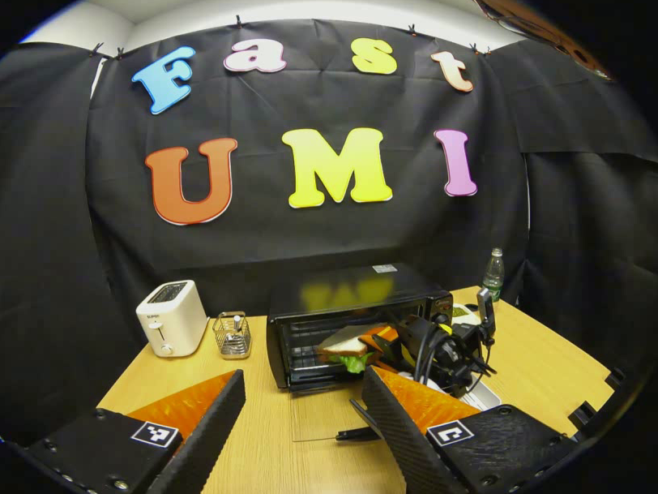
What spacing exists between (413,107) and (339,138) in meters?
0.32

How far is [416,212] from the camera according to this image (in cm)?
81.0

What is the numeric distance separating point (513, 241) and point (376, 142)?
74.9cm

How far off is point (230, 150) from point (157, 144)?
0.26m

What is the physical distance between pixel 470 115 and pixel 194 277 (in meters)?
1.19

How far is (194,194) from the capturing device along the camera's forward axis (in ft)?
2.24

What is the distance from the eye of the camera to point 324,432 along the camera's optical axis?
0.31 metres

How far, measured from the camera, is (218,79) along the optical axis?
620mm

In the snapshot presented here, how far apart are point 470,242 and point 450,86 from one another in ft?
2.31

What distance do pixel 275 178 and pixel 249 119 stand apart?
23.4cm

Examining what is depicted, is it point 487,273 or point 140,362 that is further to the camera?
point 487,273

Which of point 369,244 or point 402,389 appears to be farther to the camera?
point 369,244

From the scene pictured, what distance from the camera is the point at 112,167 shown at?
588mm

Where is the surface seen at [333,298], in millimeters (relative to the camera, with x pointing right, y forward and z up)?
(8, 427, -97)

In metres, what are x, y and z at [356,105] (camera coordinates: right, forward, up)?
(0.102, 0.732, 0.531)

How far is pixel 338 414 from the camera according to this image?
34.7 cm

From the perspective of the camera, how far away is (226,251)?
2.348 ft

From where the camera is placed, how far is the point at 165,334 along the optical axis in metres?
0.46

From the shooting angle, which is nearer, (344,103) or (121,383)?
(121,383)

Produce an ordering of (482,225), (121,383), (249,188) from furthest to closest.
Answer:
(482,225) → (249,188) → (121,383)

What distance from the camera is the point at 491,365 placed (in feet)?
1.34

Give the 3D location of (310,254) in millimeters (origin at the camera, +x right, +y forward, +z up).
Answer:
(-54, 764, -24)

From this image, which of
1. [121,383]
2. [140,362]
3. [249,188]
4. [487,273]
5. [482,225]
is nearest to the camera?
[121,383]
